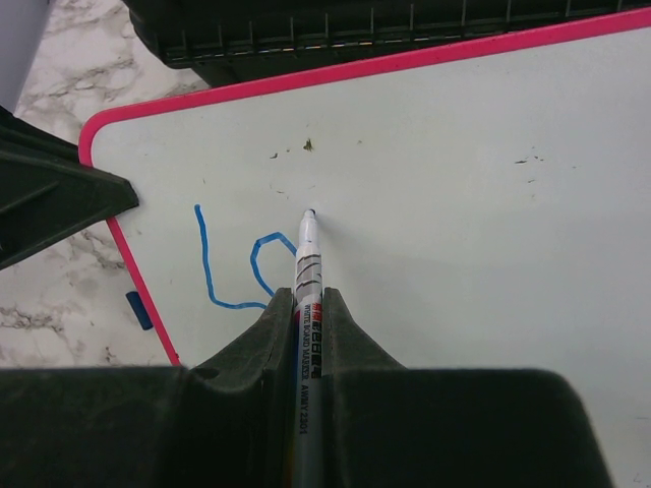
From the camera, how far is the point at <13, 308>, in cm? Use a full sentence.
In camera coordinates, the point at <13, 308> has a depth of 43.9 centimetres.
Taking depth into account, what's the distance between the point at <530, 38> and the point at <381, 237>, in cm? Use a full sentence.
From the point at <530, 38> to the point at <381, 237> it is 9.5 centimetres.
Quick one: depth of the point at <86, 255>, in cm? Use a full sentence.
The distance from the camera to the point at <86, 255> comes out to 42.6 centimetres.
Work out whether the point at <328, 181> or the point at <530, 38> is the more distant one. Use a full sentence.
Of the point at <328, 181> and the point at <530, 38>, the more distant from the viewpoint is the point at <328, 181>.
The point at <13, 308> from the point at <328, 181>, distance, in cm? Use a full sentence.
Between the point at <13, 308> and the point at <328, 181>, the distance is 44.9 centimetres.
What distance is the point at <381, 237> from the camera at, in cm? Use a full sentence.
The range from the camera to the point at <381, 237> is 18.3 centimetres.
